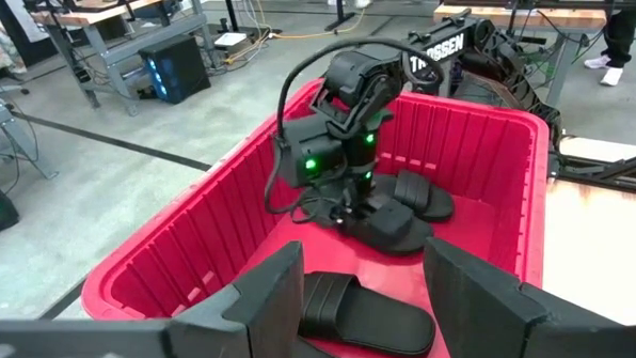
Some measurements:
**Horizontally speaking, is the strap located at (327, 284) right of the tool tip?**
no

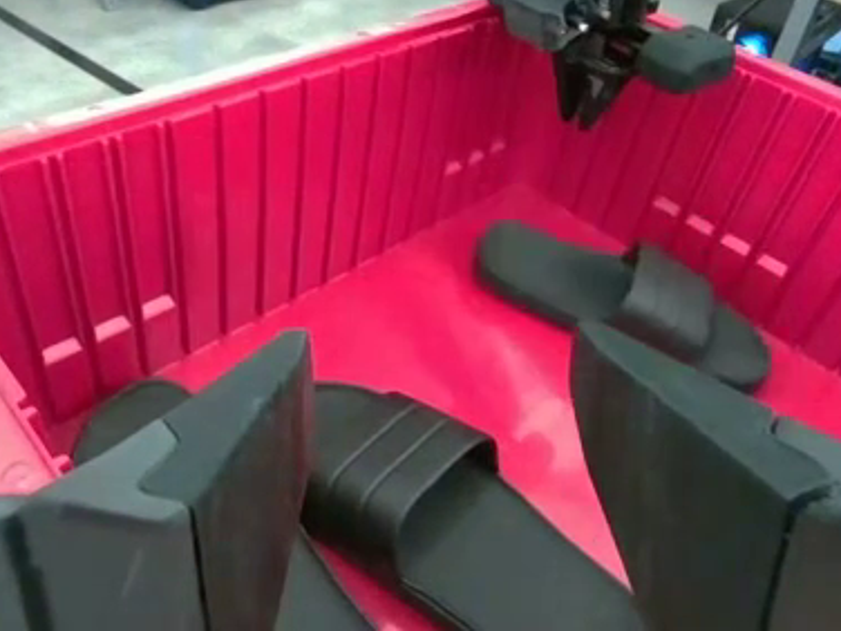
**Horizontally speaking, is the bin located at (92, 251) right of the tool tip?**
no

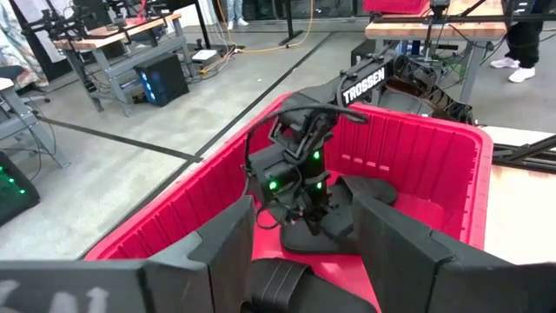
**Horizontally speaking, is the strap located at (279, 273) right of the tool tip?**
no

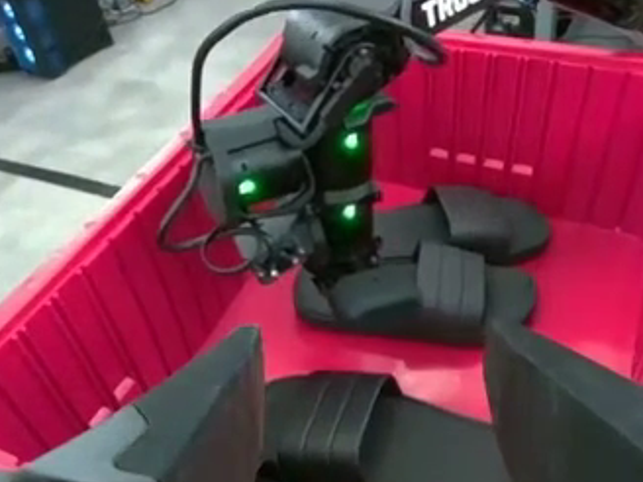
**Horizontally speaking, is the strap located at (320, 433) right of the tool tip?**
no

